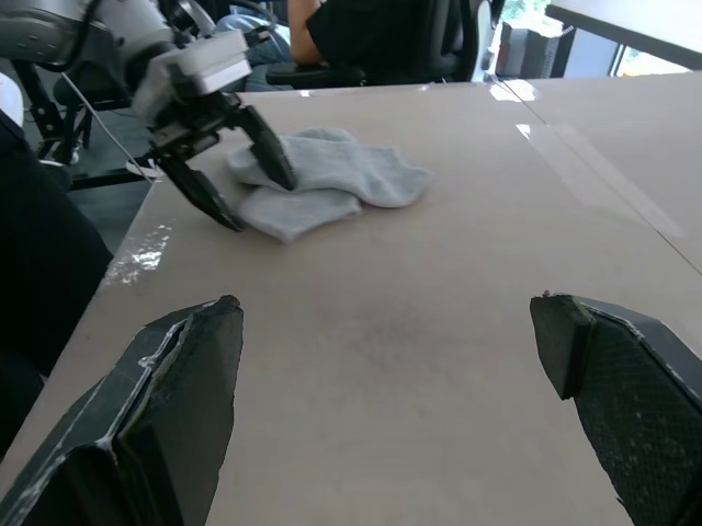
The distance of the socks at pixel (324,180) from the seated person at pixel (362,33) is about 66.5 centimeters.
The seated person at pixel (362,33) appears at a camera distance of 88.9 centimeters.
Of the socks at pixel (324,180) and point (410,25), the shallower in depth is the socks at pixel (324,180).
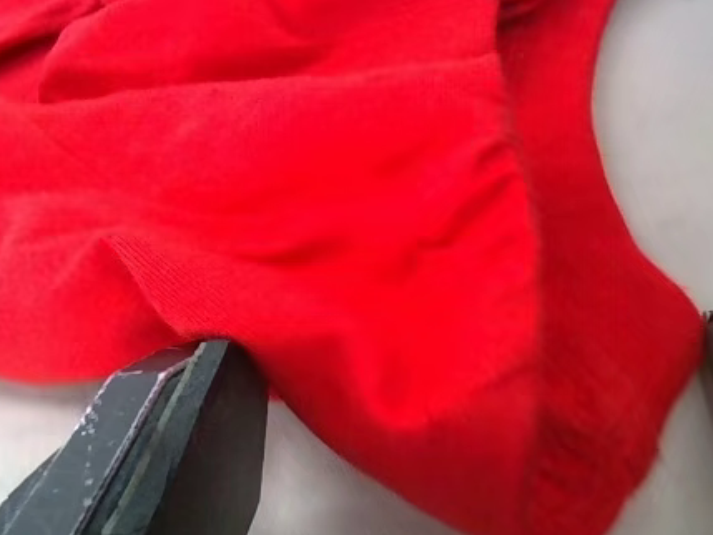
The distance of point (177,354) from point (245,524) is about 2.2 centimeters.
Point (705,268) appears at a camera distance of 10.5 centimeters.
Of point (177,354) and point (398,130), the shallower in depth is point (177,354).
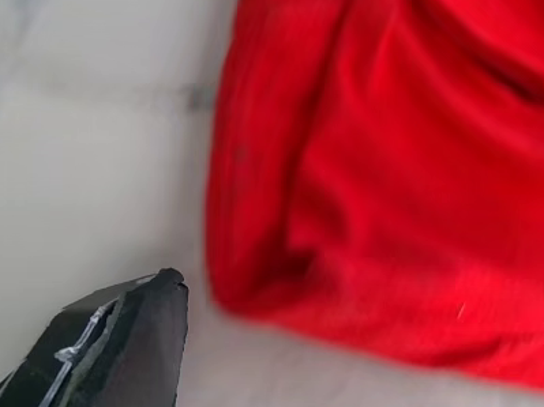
The distance of the cloth at pixel (461,183) from point (152,286) is about 8.7 centimeters.
The cloth at pixel (461,183) appears at a camera distance of 13.6 centimeters.
Of point (522,229) and point (220,300), the shallower in depth is point (220,300).
